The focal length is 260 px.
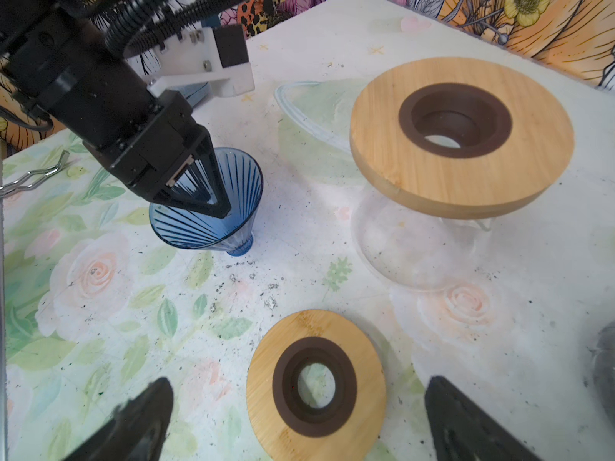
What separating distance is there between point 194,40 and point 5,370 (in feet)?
1.075

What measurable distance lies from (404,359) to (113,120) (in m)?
0.260

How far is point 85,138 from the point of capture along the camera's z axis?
162mm

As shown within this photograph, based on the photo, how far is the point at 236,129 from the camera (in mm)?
371

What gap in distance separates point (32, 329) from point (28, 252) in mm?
102

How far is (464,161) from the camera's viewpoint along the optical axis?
0.143 m

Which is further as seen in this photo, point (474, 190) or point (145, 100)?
point (145, 100)

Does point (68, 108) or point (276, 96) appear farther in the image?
point (276, 96)

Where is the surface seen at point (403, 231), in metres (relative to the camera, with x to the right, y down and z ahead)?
(0.096, 0.002, 0.264)

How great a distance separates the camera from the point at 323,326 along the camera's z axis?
0.198m

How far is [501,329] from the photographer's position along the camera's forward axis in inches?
8.31

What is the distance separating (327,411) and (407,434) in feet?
0.196

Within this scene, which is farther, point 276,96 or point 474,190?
point 276,96

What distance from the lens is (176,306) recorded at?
24.7cm

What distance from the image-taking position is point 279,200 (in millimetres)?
299

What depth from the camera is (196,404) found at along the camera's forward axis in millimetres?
202

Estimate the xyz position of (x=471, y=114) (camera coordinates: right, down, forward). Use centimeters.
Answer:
(10.2, -6.8, 16.9)
